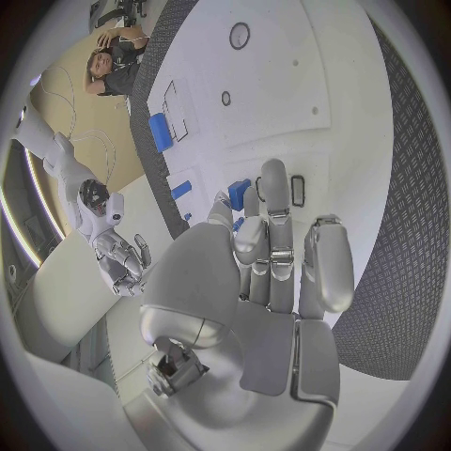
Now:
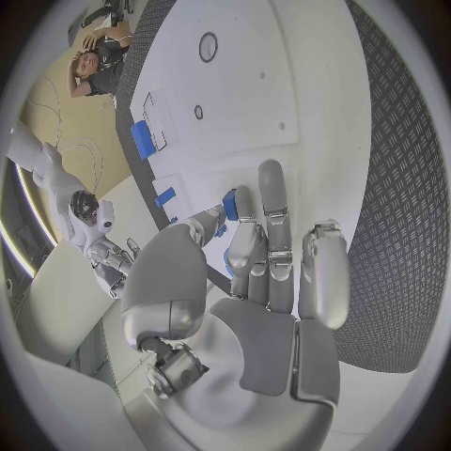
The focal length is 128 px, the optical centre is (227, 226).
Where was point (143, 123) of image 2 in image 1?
[161, 115]
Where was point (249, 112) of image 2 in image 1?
[281, 97]
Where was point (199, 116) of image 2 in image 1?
[226, 103]
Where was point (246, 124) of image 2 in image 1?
[277, 109]
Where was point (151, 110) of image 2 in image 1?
[173, 99]
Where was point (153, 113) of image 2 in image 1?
[175, 102]
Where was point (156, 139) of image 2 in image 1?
[175, 130]
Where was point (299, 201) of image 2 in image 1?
[328, 190]
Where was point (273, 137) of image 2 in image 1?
[305, 122]
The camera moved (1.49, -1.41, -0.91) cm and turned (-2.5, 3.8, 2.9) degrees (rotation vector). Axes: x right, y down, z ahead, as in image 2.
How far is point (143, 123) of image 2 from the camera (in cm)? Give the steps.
Same point in image 1: (161, 115)
Lens distortion: too large to triangulate
Estimated depth ~ 17.5 cm
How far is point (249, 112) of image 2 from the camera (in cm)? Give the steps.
Same point in image 1: (281, 97)
Lens distortion: too large to triangulate
Estimated depth ~ 7.9 cm
